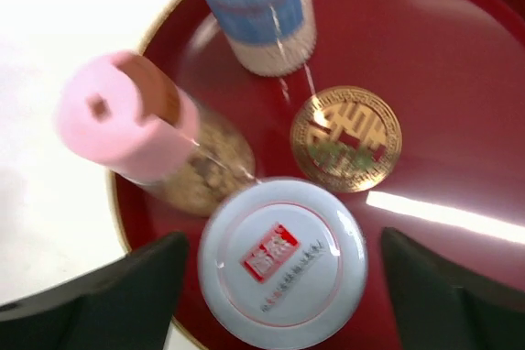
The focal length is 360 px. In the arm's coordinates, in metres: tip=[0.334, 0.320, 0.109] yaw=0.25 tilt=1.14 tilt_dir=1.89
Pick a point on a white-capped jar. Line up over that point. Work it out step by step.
White-capped jar: at (282, 261)
Where the gripper would land: (282, 237)
Gap right in the picture ~ 0.003 m
Gap up in the picture ~ -0.011 m
Picture right, in the arm's axes = (cos(yaw), sin(yaw)) = (cos(0.25), sin(0.25)) = (0.969, 0.247)
Picture up, in the arm's axes = (-sin(yaw), cos(yaw)) = (-0.247, 0.969)
Move = gap right * picture right + gap up * picture up = 0.003 * (0.969, 0.247) + (-0.011) * (-0.247, 0.969) = (0.006, -0.010) m
Goal = tip + move = (0.334, 0.320) + (0.006, -0.010) = (0.340, 0.310) m
Length of the move = sqrt(0.006**2 + (-0.010)**2) = 0.012 m
Lined up already (within 0.02 m)? 0.012 < 0.02, so yes
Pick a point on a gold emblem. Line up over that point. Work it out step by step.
Gold emblem: at (346, 138)
Where the gripper would land: (282, 237)
Gap right in the picture ~ 0.028 m
Gap up in the picture ~ 0.073 m
Picture right, in the arm's axes = (cos(yaw), sin(yaw)) = (cos(0.25), sin(0.25)) = (0.969, 0.247)
Picture up, in the arm's axes = (-sin(yaw), cos(yaw)) = (-0.247, 0.969)
Move = gap right * picture right + gap up * picture up = 0.028 * (0.969, 0.247) + 0.073 * (-0.247, 0.969) = (0.009, 0.078) m
Goal = tip + move = (0.334, 0.320) + (0.009, 0.078) = (0.343, 0.398) m
Length of the move = sqrt(0.009**2 + 0.078**2) = 0.079 m
Lined up already (within 0.02 m)? 0.079 >= 0.02, so no
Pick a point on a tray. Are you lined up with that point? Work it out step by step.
Tray: at (458, 105)
Where the gripper would land: (282, 237)
Gap right in the picture ~ 0.099 m
Gap up in the picture ~ 0.090 m
Picture right, in the arm's axes = (cos(yaw), sin(yaw)) = (cos(0.25), sin(0.25)) = (0.969, 0.247)
Picture up, in the arm's axes = (-sin(yaw), cos(yaw)) = (-0.247, 0.969)
Move = gap right * picture right + gap up * picture up = 0.099 * (0.969, 0.247) + 0.090 * (-0.247, 0.969) = (0.074, 0.112) m
Goal = tip + move = (0.334, 0.320) + (0.074, 0.112) = (0.408, 0.432) m
Length of the move = sqrt(0.074**2 + 0.112**2) = 0.134 m
Lined up (within 0.02 m)? 0.134 >= 0.02, so no
